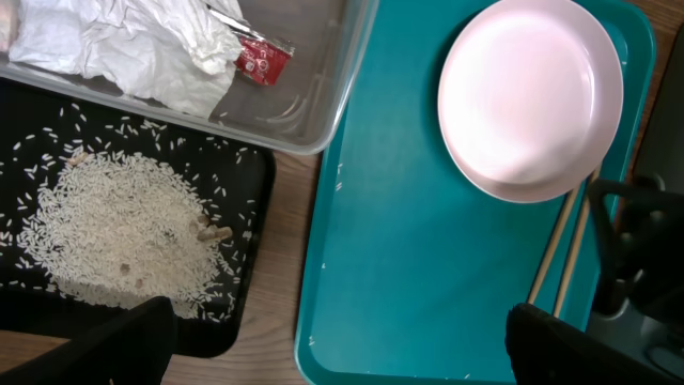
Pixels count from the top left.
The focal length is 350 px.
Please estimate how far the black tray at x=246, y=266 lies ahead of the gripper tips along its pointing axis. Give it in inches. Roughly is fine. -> Approximately 7 inches.
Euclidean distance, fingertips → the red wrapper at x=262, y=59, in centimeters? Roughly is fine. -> Approximately 22 centimeters.
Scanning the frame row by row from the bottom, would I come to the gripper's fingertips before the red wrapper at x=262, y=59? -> Yes.
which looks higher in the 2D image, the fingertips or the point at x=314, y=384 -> The fingertips.
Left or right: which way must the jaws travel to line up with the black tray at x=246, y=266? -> Left.
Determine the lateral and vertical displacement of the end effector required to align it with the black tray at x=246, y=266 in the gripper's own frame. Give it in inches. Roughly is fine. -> Left 4 inches, down 5 inches.
